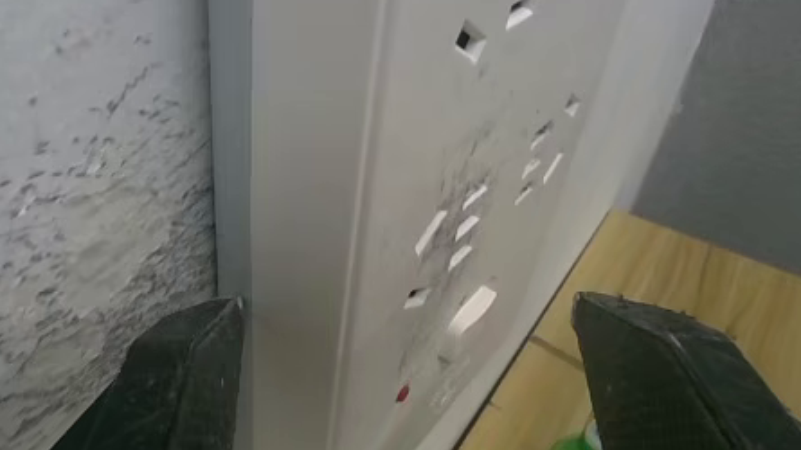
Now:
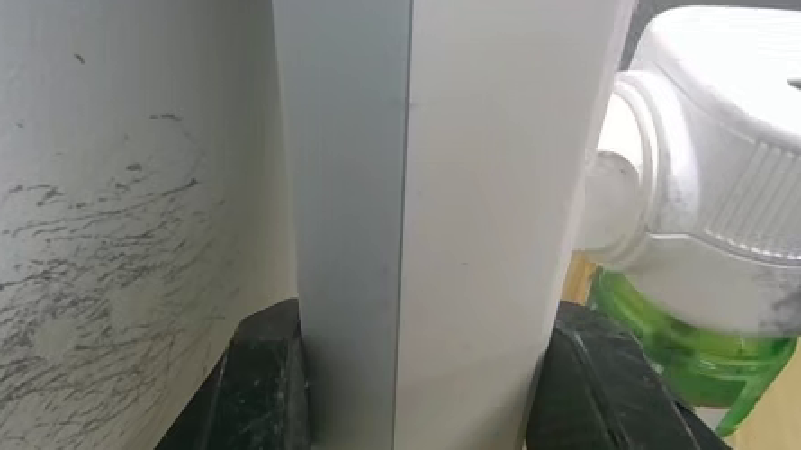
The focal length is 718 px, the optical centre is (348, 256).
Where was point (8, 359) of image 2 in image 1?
moved
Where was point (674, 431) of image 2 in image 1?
on the gripper
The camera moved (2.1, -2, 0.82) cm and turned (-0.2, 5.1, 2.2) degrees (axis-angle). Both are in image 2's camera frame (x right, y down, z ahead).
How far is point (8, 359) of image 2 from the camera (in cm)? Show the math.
In image 1: it moved, so can't triangulate
Estimated depth ≈ 9.6 cm
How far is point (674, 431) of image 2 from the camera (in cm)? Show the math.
In image 1: it moves with the camera, so can't triangulate
Estimated depth ≈ 6.4 cm
